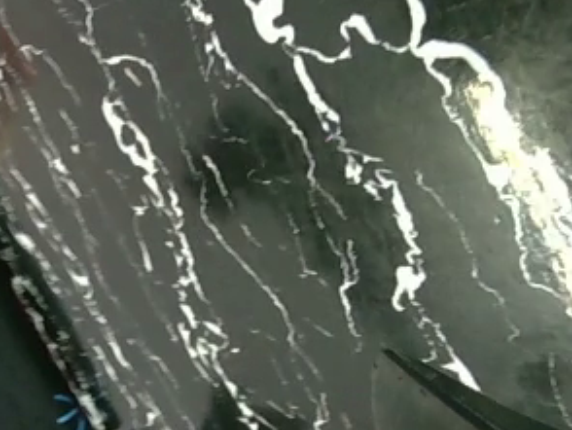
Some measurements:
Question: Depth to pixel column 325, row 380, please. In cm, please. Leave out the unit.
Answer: 33.0

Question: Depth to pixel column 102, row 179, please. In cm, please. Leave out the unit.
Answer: 40.5

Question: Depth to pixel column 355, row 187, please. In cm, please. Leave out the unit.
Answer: 26.7

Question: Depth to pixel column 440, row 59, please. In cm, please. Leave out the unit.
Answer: 22.1

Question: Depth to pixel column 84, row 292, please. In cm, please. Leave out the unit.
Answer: 49.6

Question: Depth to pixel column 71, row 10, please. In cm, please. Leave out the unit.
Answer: 35.2

